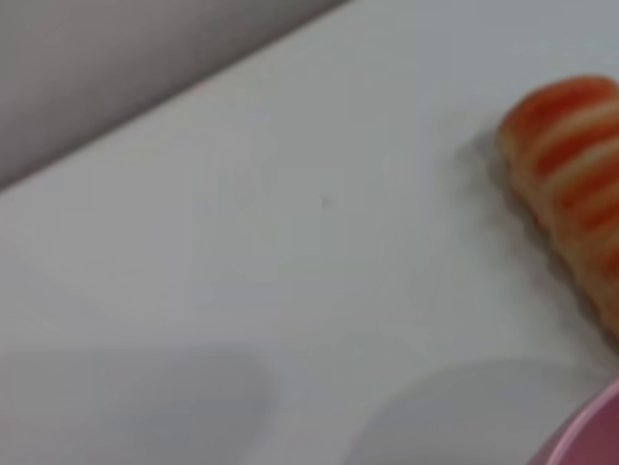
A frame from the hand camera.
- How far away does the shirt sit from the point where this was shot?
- I can't spot any shirt.
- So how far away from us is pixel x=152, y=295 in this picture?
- Around 294 mm.
